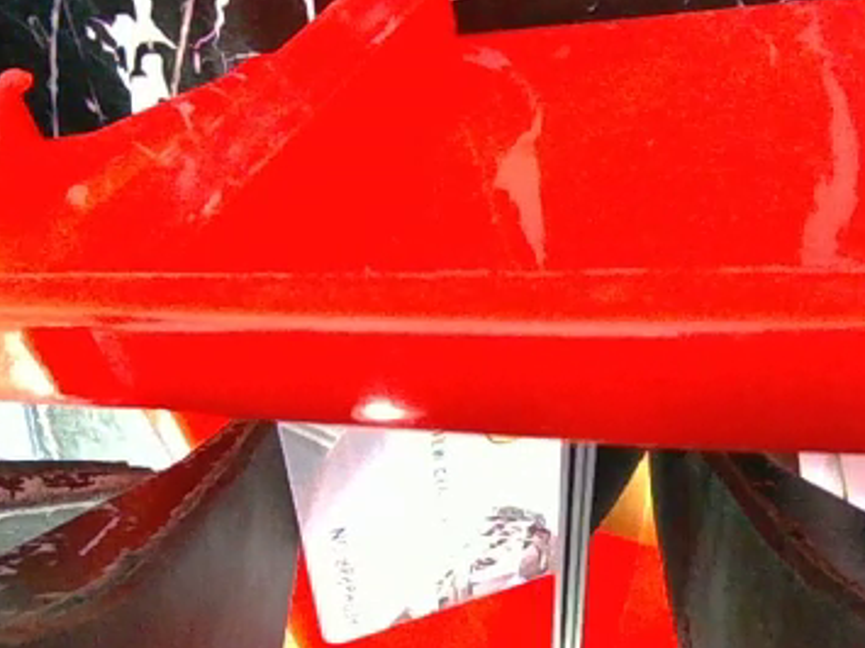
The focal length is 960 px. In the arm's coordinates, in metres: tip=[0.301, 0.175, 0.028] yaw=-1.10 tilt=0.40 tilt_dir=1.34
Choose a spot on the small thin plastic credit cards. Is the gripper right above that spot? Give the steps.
Small thin plastic credit cards: at (422, 539)
Going straight down, the gripper lands at: (480, 417)
Error right in the picture ≈ -0.004 m
Error up in the picture ≈ -0.012 m
Picture right, in the arm's axes = (cos(yaw), sin(yaw)) = (cos(-1.10), sin(-1.10)) = (0.454, -0.891)
Picture up, in the arm's axes = (-sin(yaw), cos(yaw)) = (0.891, 0.454)
Move = error right × picture right + error up × picture up = -0.004 × (0.454, -0.891) + (-0.012) × (0.891, 0.454) = (-0.013, -0.002) m
Target = tip + move = (0.301, 0.175) + (-0.013, -0.002) = (0.288, 0.173) m
Length of the move = √((-0.013)² + (-0.002)²) = 0.013 m
Lined up (within 0.02 m)? 0.013 < 0.02, so yes
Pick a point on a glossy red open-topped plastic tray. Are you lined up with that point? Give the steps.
Glossy red open-topped plastic tray: at (678, 308)
Going straight down, the gripper lands at: (480, 417)
Error right in the picture ≈ 0.032 m
Error up in the picture ≈ 0.068 m
Picture right, in the arm's axes = (cos(yaw), sin(yaw)) = (cos(-1.10), sin(-1.10)) = (0.454, -0.891)
Picture up, in the arm's axes = (-sin(yaw), cos(yaw)) = (0.891, 0.454)
Move = error right × picture right + error up × picture up = 0.032 × (0.454, -0.891) + 0.068 × (0.891, 0.454) = (0.075, 0.002) m
Target = tip + move = (0.301, 0.175) + (0.075, 0.002) = (0.376, 0.177) m
Length of the move = √(0.075² + 0.002²) = 0.075 m
Lined up (within 0.02 m)? 0.075 ≥ 0.02, so no
